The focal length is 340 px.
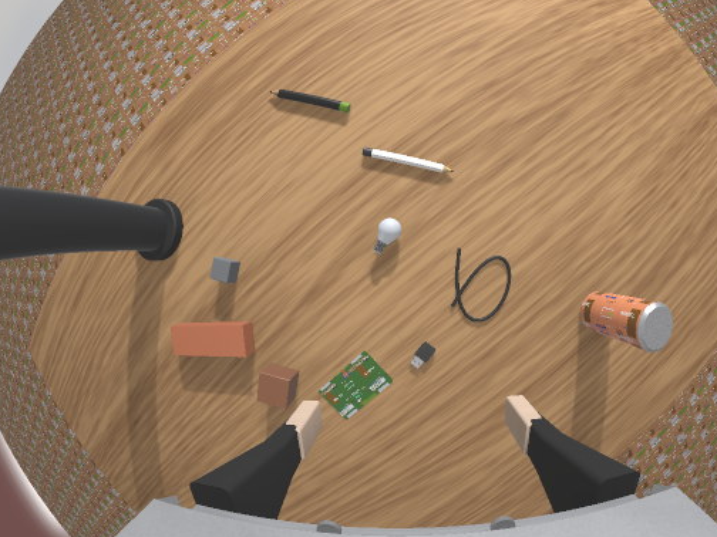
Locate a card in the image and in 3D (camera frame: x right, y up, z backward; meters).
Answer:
(356, 385), at (-0.005, -0.148, -0.409)

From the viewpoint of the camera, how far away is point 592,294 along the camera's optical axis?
0.353m

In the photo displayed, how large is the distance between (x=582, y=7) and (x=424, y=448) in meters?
0.749

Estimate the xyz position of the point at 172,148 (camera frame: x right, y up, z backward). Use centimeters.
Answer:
(-28.7, 18.9, -44.6)

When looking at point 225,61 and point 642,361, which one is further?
point 225,61

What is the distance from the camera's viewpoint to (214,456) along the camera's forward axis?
17.47 inches

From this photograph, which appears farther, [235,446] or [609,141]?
[235,446]

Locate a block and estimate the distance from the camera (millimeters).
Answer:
(278, 385), 382 millimeters

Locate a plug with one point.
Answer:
(423, 354)

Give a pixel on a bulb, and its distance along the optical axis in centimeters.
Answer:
(387, 233), 37.7 centimeters

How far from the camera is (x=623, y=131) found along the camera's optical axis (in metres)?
0.354

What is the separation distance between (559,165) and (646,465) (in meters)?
1.997

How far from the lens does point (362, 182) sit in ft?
1.333

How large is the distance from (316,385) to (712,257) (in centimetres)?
66.1

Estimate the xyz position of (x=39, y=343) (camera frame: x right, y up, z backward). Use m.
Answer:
(-0.736, -0.128, -0.511)

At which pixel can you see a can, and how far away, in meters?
[628, 320], 0.258 meters

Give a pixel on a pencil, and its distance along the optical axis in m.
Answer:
(404,159), 0.389 m

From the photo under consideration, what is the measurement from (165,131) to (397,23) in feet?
1.241

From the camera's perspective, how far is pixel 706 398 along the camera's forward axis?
42.90 inches

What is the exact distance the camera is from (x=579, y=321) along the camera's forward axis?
36.8 cm

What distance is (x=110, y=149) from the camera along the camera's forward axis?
5.142ft

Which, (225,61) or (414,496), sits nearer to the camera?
(414,496)

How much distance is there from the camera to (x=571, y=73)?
14.35 inches
